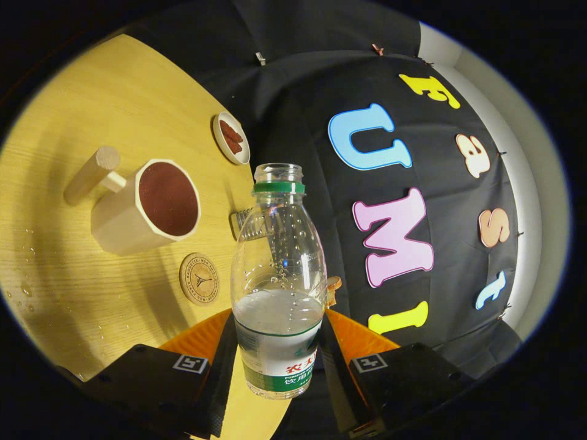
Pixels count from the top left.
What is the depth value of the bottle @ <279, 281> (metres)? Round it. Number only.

0.10

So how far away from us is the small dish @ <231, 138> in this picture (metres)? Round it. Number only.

0.61

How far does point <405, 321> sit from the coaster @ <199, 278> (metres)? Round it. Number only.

0.80

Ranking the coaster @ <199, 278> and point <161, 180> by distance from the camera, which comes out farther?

coaster @ <199, 278>

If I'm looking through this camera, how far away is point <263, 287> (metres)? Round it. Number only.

0.10

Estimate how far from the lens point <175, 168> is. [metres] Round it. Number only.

0.18

